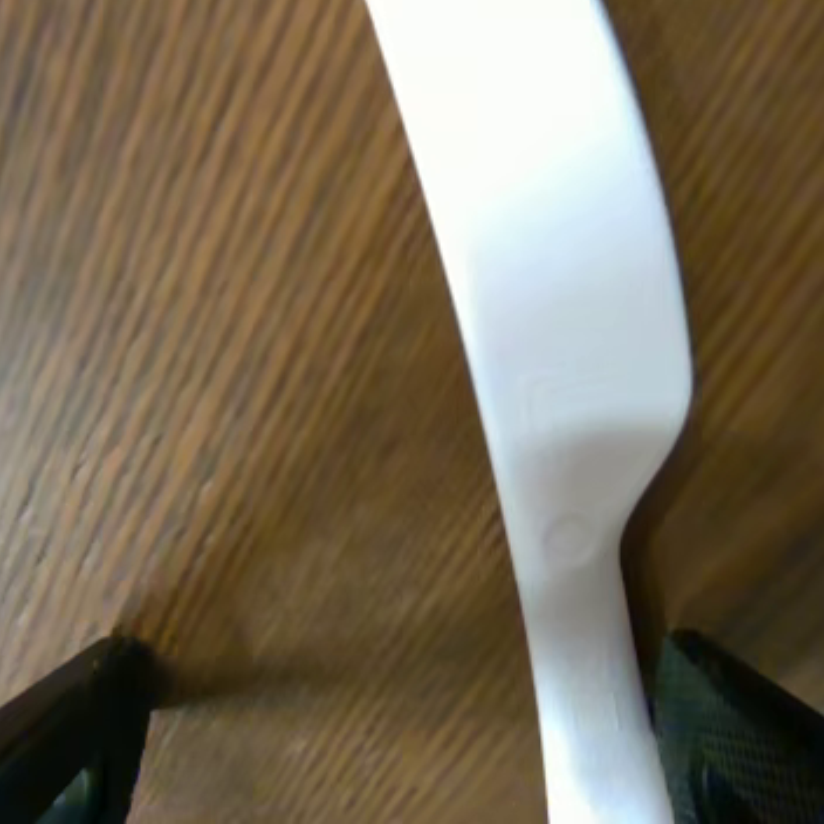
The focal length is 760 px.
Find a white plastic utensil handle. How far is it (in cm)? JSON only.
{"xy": [499, 47], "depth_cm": 6.8}
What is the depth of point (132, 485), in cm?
8.6
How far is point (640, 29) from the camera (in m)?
0.07
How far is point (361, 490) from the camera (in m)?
0.09
